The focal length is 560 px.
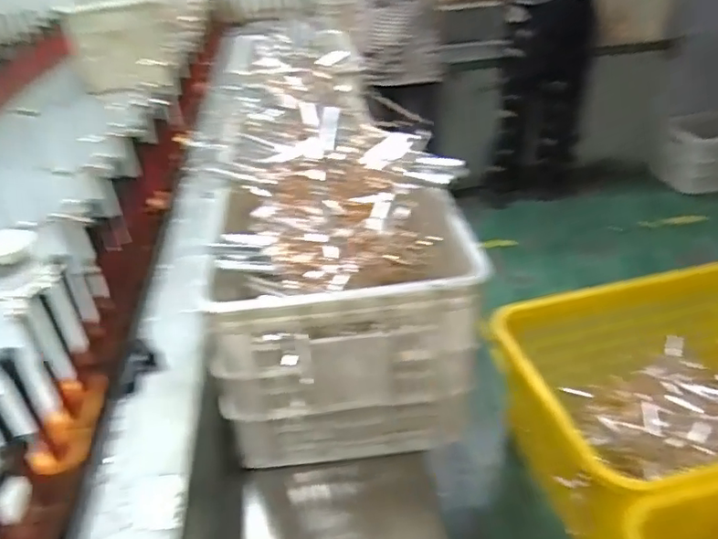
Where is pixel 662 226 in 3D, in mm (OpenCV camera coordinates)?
(1252, -179, 2315)

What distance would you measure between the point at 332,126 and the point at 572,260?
2071mm

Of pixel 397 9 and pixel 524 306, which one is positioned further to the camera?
pixel 397 9

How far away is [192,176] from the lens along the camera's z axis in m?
1.192

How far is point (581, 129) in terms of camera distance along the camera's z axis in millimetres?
2686

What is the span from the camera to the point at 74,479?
0.575 m

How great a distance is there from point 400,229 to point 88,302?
426 mm

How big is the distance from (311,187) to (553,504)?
997 millimetres

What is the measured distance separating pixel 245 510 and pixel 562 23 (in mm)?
2336

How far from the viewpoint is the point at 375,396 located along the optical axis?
76.3 centimetres

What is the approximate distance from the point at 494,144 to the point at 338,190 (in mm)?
2075

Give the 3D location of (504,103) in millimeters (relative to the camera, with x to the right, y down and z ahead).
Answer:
(696, -792, 2681)

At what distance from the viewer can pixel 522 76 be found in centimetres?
256.8

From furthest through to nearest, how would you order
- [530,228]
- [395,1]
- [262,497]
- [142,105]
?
[530,228] → [395,1] → [142,105] → [262,497]

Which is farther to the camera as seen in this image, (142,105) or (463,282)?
(142,105)

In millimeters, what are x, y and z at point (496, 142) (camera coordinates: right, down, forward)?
(685, -630, 2798)

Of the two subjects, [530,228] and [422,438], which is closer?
[422,438]

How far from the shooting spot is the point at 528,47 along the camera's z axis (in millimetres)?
2473

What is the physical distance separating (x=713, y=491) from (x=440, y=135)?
6.434 feet

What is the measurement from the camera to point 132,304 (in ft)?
2.715

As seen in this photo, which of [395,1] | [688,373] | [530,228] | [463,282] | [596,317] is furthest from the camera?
[530,228]

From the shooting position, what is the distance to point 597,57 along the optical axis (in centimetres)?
243.4

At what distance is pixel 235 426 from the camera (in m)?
0.780
